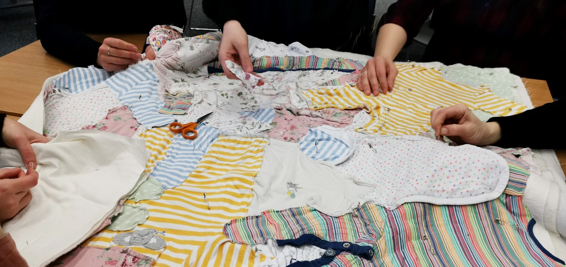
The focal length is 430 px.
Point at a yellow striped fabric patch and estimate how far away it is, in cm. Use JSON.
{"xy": [411, 101], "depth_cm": 111.8}
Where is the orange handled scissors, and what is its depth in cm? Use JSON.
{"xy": [187, 127], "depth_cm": 98.0}
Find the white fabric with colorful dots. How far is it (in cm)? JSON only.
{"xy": [425, 171], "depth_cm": 80.2}
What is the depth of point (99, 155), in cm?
83.0
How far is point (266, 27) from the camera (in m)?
1.489
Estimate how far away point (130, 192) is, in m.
0.801
